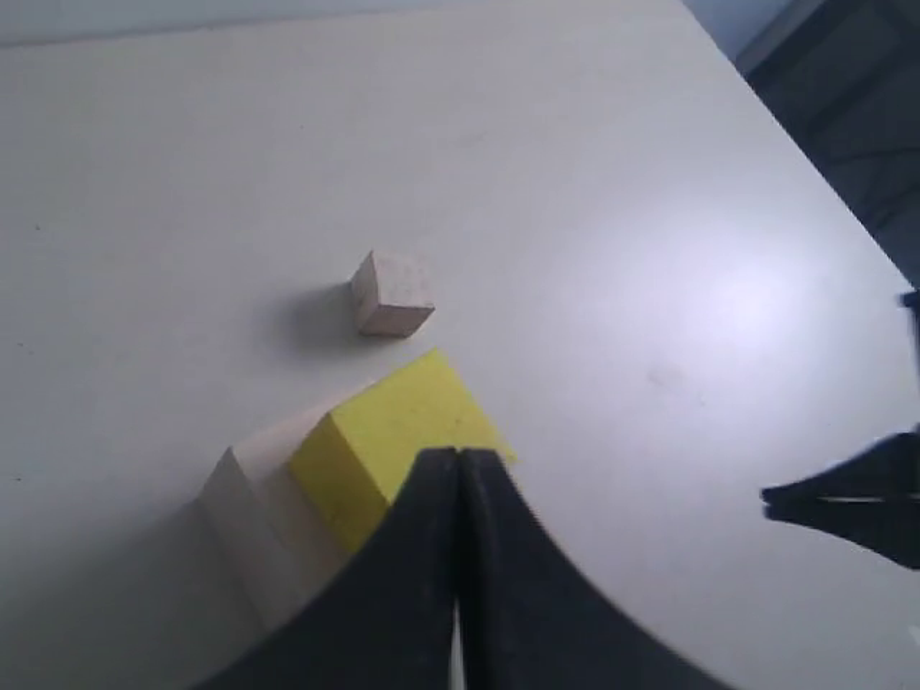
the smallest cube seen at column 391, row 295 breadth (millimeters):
51
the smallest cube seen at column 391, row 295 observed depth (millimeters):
425
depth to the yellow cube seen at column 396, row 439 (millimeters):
272
